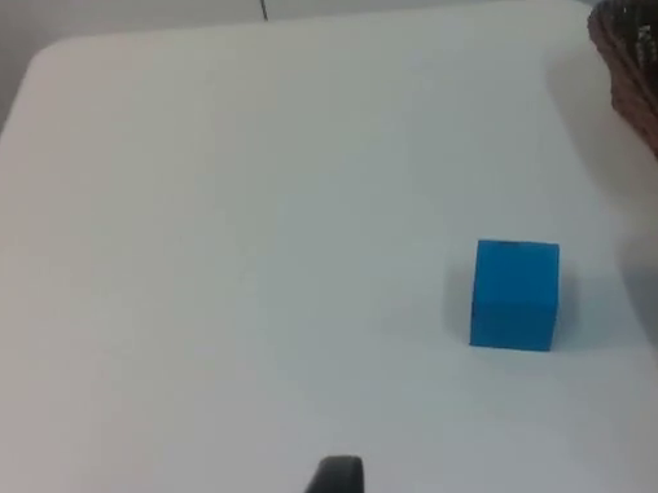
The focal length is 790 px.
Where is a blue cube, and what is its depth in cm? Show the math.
Location: (514, 294)
Endpoints: (511, 348), (520, 241)
Size in pixels = √((520 - 511)² + (348 - 241)²) = 107 px
Physical size ≈ 6.6 cm
Distance = focal length · physical size / size in pixels = 790 · 6.6 / 107 = 48.7 cm
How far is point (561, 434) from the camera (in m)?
0.453
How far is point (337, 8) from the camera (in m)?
0.735
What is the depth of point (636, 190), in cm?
57.2
